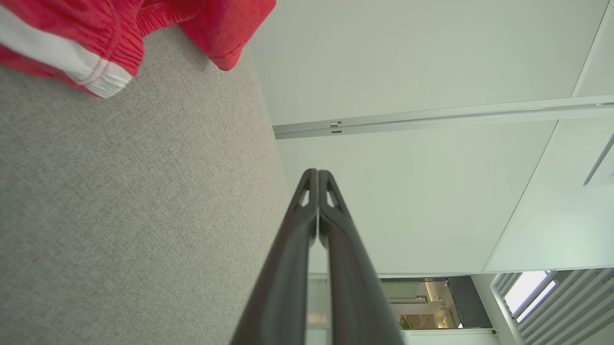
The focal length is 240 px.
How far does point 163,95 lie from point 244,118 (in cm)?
12.8

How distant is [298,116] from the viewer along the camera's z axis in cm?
76.7

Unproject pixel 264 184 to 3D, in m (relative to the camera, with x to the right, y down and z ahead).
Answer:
(-0.059, 0.027, 0.344)

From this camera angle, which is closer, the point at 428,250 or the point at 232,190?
the point at 232,190

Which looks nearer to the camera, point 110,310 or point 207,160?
point 110,310

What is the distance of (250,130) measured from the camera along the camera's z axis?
1.002 feet

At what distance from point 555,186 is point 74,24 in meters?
1.206

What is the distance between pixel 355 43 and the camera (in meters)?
0.618

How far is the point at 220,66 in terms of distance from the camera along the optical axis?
8.24 inches

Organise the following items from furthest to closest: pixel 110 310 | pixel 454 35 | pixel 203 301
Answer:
pixel 454 35
pixel 203 301
pixel 110 310

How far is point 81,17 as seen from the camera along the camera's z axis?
0.085m

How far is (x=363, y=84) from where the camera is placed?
683mm

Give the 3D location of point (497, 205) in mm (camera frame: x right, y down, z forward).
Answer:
(741, 155, 878)

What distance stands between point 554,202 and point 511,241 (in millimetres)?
239

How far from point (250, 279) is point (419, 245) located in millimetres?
1002

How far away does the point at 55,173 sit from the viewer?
0.342 feet

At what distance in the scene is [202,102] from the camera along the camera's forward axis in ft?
0.681

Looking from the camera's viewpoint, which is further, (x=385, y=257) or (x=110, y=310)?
(x=385, y=257)

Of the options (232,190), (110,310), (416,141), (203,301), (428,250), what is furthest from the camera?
(428,250)

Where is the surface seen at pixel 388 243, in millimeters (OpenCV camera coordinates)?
(396, 366, 1100)

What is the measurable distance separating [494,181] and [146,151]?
1029mm

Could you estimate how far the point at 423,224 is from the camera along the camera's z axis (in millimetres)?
982

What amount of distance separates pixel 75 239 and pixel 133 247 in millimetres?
34
